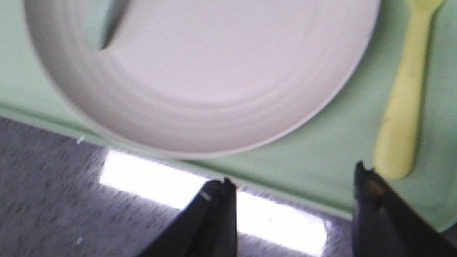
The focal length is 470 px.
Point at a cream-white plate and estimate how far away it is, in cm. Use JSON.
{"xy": [246, 27], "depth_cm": 30.6}
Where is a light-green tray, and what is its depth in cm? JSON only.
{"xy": [306, 166], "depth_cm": 29.1}
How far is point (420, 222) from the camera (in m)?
0.09
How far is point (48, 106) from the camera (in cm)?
31.7
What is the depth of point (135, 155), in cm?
30.8
